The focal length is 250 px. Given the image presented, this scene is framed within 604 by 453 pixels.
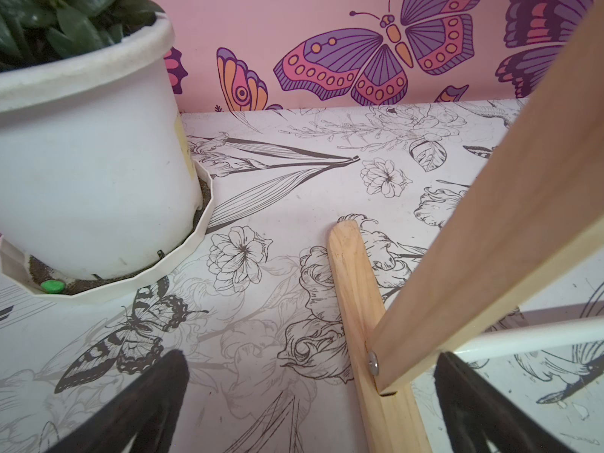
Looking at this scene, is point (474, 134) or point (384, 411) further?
point (474, 134)

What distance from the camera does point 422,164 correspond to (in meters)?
0.304

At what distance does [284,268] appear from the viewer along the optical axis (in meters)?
0.215

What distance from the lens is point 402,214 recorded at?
252 mm

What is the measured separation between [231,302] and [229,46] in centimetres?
34.3

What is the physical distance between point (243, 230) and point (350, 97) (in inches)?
12.13

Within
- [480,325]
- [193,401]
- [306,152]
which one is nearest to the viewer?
[480,325]

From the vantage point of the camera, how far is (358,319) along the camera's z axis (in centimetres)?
17.3

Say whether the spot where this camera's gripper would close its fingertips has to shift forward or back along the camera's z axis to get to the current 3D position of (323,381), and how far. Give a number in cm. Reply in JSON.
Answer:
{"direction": "forward", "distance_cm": 6.5}

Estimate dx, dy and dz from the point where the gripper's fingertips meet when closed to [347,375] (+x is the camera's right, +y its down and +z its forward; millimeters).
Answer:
(25, 40, 66)

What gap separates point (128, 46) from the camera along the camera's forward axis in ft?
0.427

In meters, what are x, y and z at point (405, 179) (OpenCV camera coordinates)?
(0.120, -0.051, 0.287)

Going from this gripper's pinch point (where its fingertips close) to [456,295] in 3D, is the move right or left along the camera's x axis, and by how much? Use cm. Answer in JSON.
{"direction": "right", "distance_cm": 5.0}

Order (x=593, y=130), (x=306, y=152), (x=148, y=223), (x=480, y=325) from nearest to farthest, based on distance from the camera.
(x=593, y=130), (x=480, y=325), (x=148, y=223), (x=306, y=152)

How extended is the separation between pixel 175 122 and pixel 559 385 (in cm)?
30.5

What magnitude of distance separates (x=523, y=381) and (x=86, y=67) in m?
0.290

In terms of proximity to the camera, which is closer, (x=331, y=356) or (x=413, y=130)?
(x=331, y=356)

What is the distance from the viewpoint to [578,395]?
0.152m

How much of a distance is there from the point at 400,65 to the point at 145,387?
1.539ft

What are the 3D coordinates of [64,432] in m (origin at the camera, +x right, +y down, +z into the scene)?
(-0.133, 0.109, 0.151)

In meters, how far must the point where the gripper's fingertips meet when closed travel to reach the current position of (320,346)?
0.083

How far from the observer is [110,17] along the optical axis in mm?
142

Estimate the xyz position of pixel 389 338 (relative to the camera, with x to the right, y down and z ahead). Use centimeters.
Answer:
(4.6, 5.4, 13.1)

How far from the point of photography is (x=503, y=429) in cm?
6.2

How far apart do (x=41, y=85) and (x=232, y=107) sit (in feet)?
1.126

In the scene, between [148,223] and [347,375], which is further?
[148,223]

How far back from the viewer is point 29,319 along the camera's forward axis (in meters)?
0.194
